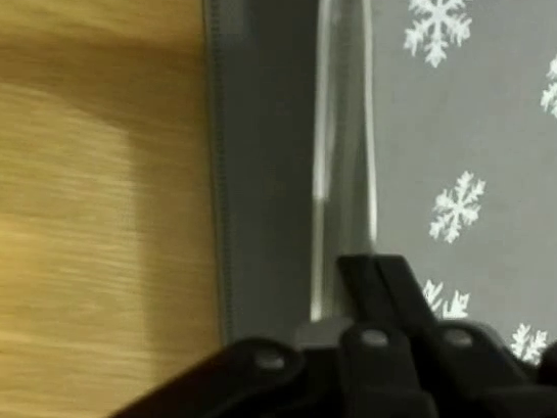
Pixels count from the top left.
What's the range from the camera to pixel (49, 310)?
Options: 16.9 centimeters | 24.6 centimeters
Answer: 24.6 centimeters
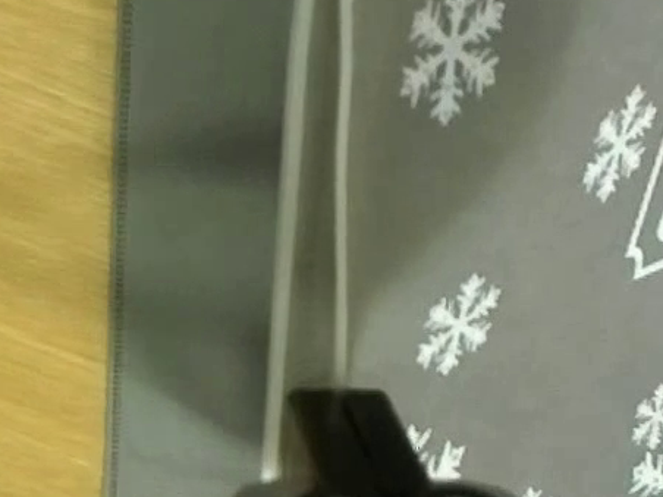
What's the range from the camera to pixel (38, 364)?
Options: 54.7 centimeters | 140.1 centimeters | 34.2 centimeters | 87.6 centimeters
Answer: 34.2 centimeters
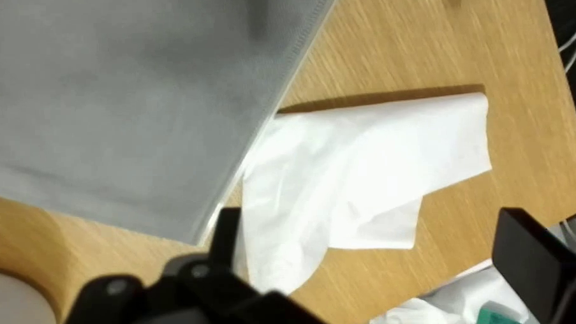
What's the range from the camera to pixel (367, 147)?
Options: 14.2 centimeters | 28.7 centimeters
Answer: 28.7 centimeters
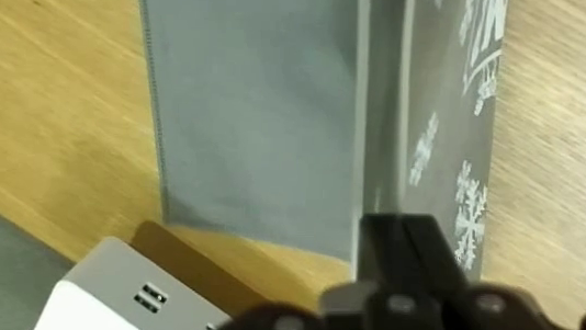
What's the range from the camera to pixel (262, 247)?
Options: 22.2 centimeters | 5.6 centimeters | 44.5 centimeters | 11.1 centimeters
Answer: 44.5 centimeters
